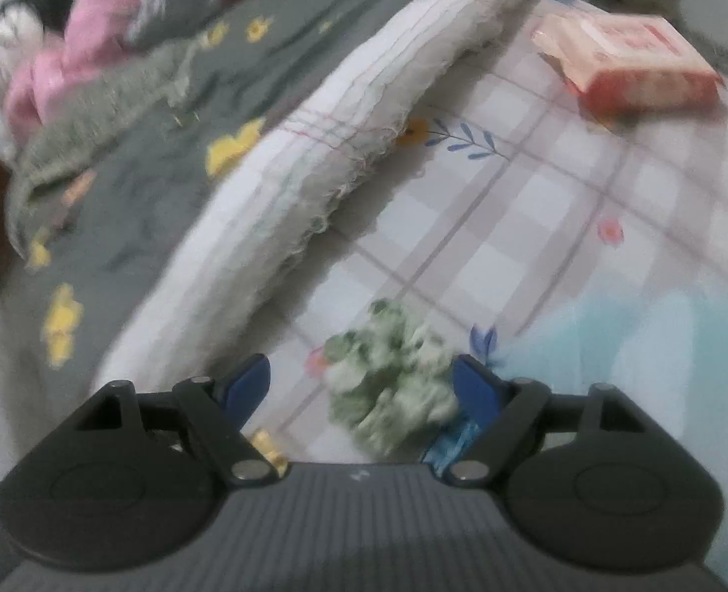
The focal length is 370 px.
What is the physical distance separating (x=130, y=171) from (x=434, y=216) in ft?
1.149

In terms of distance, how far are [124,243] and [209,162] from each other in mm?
108

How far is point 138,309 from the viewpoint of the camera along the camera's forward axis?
23.2 centimetres

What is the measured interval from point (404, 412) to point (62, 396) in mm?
281

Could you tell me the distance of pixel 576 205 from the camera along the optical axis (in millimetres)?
236

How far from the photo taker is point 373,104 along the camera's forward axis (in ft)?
0.782

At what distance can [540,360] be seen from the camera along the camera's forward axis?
208mm

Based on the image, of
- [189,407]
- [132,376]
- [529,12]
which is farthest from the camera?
[529,12]

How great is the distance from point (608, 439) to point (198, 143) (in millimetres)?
387

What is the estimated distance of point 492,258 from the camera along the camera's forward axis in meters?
0.240

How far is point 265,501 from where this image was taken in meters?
0.051

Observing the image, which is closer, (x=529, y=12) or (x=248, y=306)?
(x=248, y=306)

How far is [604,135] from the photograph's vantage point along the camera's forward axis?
247mm

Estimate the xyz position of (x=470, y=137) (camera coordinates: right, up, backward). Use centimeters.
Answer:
(8.9, 13.0, -27.9)

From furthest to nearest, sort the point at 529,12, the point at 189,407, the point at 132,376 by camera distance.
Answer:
the point at 529,12 > the point at 132,376 > the point at 189,407

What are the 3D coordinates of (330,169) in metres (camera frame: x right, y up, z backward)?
(-0.022, 0.082, -0.233)

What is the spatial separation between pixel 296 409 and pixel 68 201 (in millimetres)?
468

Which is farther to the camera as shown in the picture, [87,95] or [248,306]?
[87,95]

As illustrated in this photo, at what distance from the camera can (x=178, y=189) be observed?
294mm

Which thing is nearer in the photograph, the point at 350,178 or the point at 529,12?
the point at 350,178

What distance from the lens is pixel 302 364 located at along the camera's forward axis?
24.8 centimetres

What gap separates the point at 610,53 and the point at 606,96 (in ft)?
0.143

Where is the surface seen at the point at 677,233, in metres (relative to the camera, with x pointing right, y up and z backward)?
(0.237, 0.043, -0.203)
